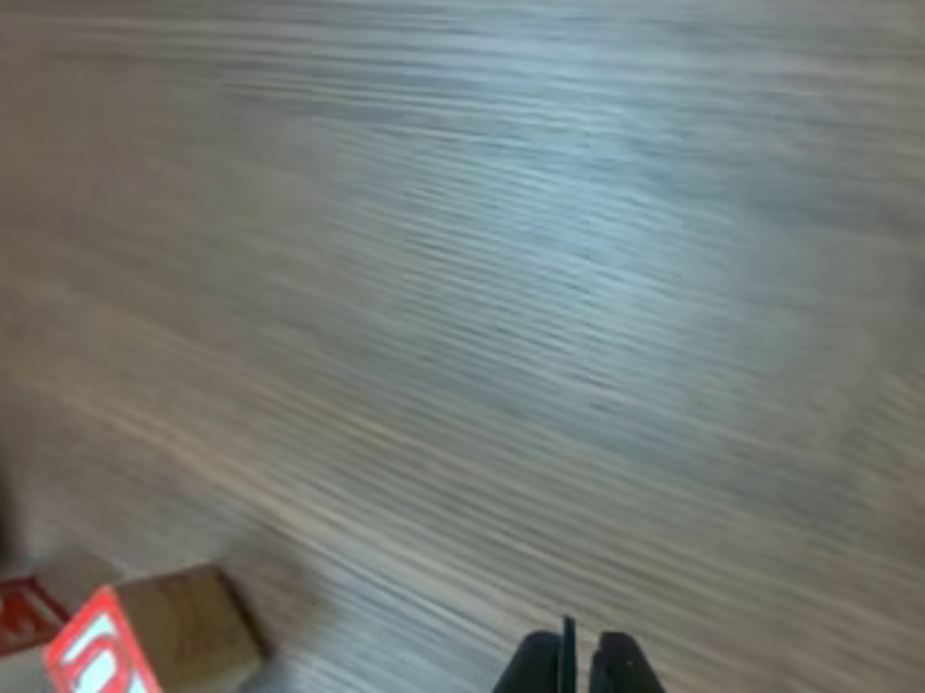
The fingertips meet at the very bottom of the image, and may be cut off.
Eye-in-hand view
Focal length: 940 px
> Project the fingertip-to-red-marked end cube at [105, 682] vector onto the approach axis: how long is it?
8.4 centimeters.
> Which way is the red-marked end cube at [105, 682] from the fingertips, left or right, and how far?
Left 10.6 centimeters.
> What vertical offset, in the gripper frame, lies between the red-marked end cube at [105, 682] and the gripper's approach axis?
Down 8.6 centimeters.
